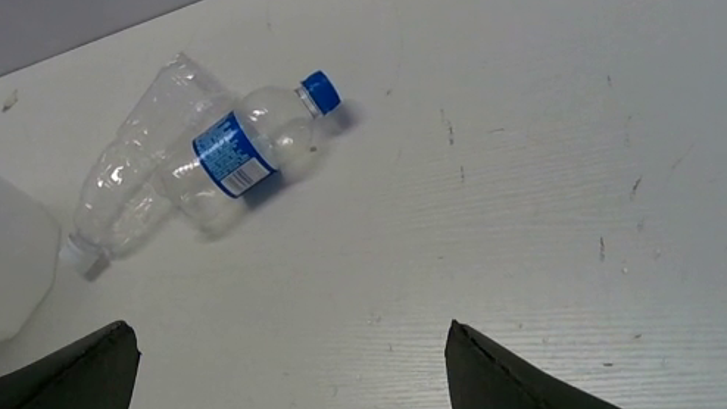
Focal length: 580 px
From which side of the photo should a sideways-moving cover start so that the blue cap at x=320, y=87 stays visible longer than the bottle at x=199, y=175, right or left?
Left.
Quick one: tapping the blue cap at x=320, y=87 to move it farther from the bottle at x=199, y=175. right or left side, as seen in the image?
Left.
If you slide a sheet of paper up over the printed photo from its bottom edge, which of the bottle at x=199, y=175 or the blue cap at x=320, y=87 gets hidden first?
The bottle.
